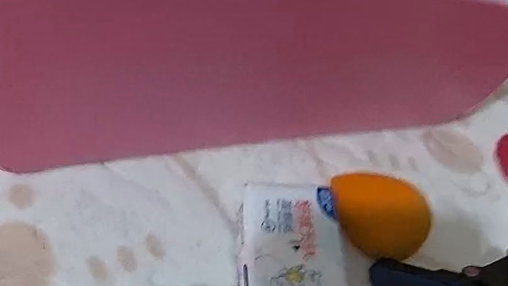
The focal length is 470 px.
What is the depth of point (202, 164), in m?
0.225
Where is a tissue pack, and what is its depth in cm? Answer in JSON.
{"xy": [292, 280], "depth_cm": 19.3}
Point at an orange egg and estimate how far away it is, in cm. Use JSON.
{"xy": [381, 215], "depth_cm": 21.8}
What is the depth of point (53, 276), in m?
0.176
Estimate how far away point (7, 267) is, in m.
0.169
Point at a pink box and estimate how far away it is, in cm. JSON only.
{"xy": [239, 66], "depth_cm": 17.5}
